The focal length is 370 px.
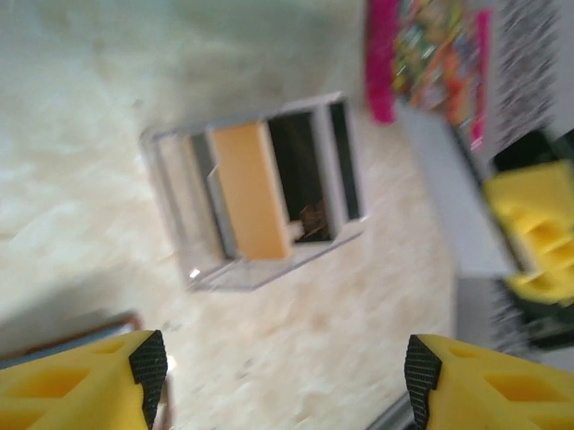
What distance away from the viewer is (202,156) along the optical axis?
0.247 m

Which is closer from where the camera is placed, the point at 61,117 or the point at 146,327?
the point at 61,117

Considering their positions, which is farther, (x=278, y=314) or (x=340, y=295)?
(x=340, y=295)

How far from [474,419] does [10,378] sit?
0.280 ft

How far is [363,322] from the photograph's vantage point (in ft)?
1.316

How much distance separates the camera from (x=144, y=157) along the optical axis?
0.218 meters

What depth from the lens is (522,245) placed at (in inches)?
6.36

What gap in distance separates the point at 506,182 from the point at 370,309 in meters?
0.271

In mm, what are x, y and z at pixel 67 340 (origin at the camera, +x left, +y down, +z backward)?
(118, 68, -192)

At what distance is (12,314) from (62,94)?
0.113 metres

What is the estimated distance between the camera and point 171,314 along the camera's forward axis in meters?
0.236

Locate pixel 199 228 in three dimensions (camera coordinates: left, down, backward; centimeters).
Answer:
(5.9, 0.9, -24.8)

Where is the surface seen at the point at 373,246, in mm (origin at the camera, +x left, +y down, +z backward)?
(-96, 36, -408)

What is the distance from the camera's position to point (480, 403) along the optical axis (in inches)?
2.52

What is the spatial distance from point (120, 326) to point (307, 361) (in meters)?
0.186

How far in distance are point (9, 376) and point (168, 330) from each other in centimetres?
17.7

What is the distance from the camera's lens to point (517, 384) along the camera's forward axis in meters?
0.070

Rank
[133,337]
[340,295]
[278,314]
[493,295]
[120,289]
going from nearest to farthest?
[133,337], [120,289], [278,314], [340,295], [493,295]

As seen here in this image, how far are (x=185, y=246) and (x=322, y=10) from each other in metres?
0.241

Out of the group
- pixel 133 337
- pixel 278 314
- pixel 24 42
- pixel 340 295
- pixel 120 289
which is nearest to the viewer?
pixel 133 337

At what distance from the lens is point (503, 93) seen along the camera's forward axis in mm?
588

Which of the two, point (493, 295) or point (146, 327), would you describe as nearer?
point (146, 327)

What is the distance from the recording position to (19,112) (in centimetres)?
17.3
